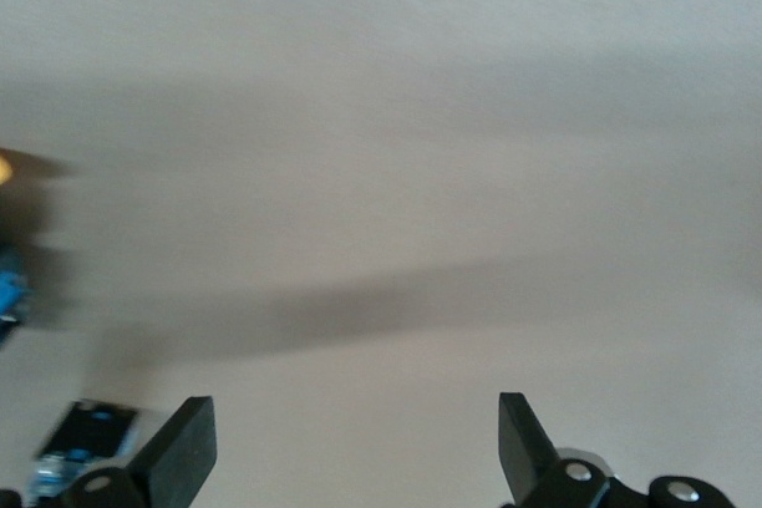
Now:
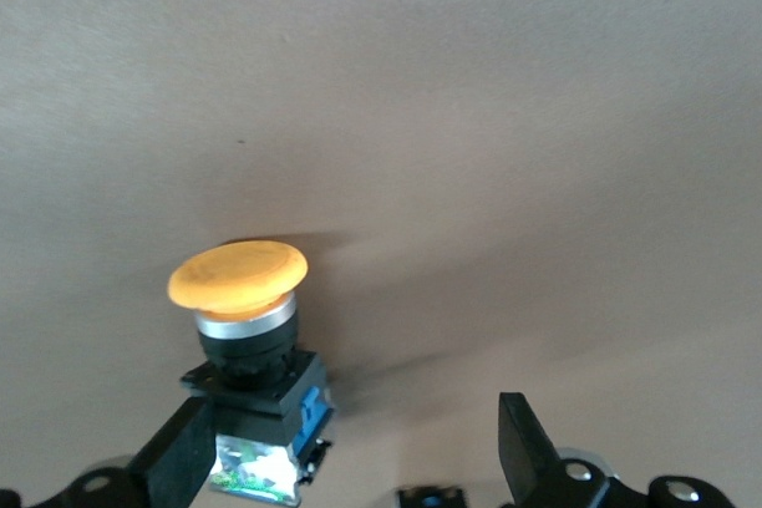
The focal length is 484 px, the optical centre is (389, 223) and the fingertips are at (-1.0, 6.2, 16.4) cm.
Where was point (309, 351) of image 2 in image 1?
[5, 242]
